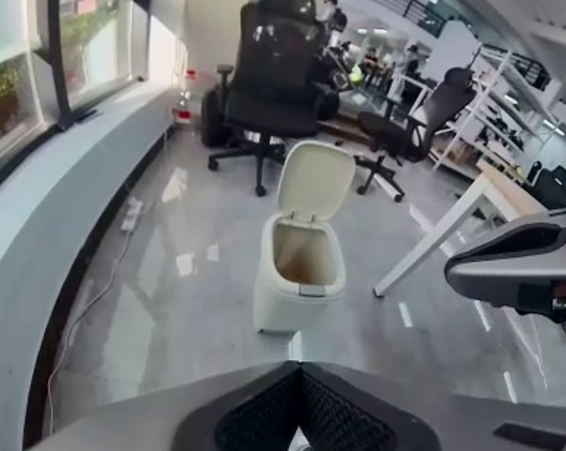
Of the surface at (478, 218) and the surface at (431, 265), which is a longer way from the camera?
the surface at (478, 218)
Depth estimate for the surface at (178, 267), please. [metres] No need to be exact.
0.9m
Between the surface at (383, 353) and the surface at (431, 265), what's the distance? [metres] No need to be exact.
0.8m
Any idea how far the surface at (478, 218) is from the surface at (446, 198)? [metres] No need to be exact.
0.5m
I want the depth gap: how far behind the surface at (383, 353) is the surface at (201, 179)? [metres] No need to be exact.
0.5m
Depth order question: does the surface at (101, 204) come after the surface at (446, 198) going away from the camera? Return a boolean.
false
The surface at (178, 267) and the surface at (201, 179): distance? [metres] No need to be exact.
0.6m
